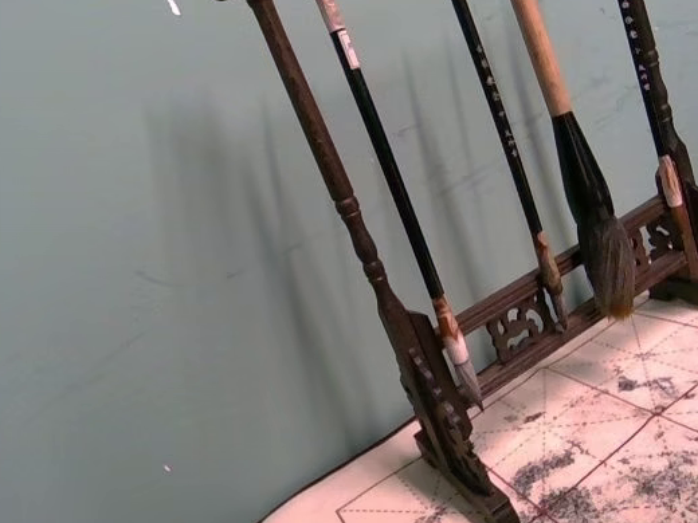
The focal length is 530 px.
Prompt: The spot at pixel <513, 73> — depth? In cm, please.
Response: 41.6 cm

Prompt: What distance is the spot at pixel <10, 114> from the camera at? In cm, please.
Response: 30.5 cm

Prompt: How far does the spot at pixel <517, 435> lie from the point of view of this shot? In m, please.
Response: 0.327 m

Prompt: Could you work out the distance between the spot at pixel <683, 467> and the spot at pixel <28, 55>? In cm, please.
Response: 42.7 cm

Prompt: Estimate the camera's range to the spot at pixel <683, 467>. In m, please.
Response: 0.273 m

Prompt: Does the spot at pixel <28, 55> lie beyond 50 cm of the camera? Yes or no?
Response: no

